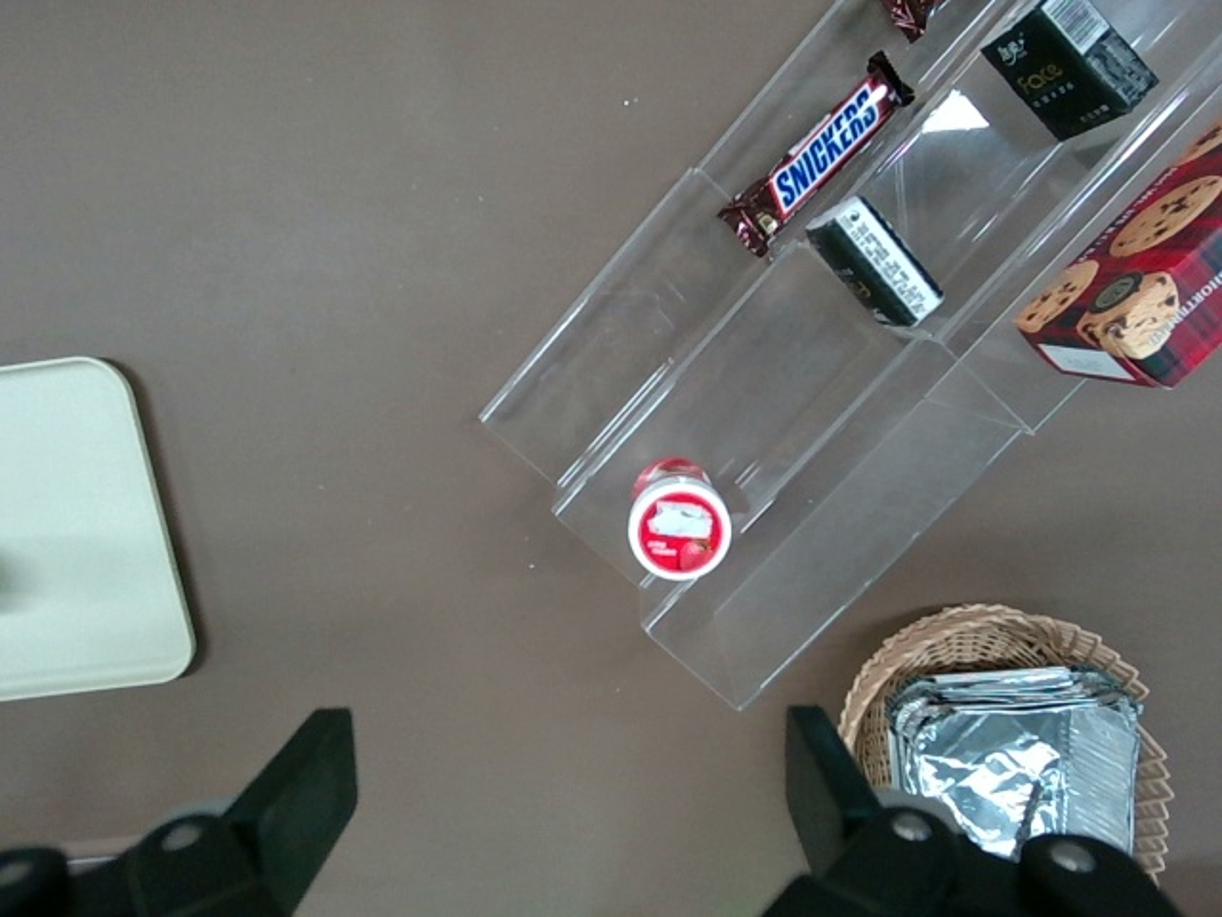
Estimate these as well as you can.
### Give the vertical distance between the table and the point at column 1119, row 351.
229mm

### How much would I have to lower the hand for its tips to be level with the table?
409mm

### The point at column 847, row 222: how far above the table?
146mm

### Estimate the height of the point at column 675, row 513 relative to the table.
172mm

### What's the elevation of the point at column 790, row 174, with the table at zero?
51mm

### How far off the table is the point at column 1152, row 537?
0mm

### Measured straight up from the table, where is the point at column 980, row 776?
58mm

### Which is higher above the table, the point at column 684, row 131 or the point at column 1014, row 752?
the point at column 1014, row 752

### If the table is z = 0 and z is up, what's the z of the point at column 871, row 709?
59mm

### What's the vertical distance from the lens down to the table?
551mm

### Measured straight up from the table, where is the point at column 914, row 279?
145mm

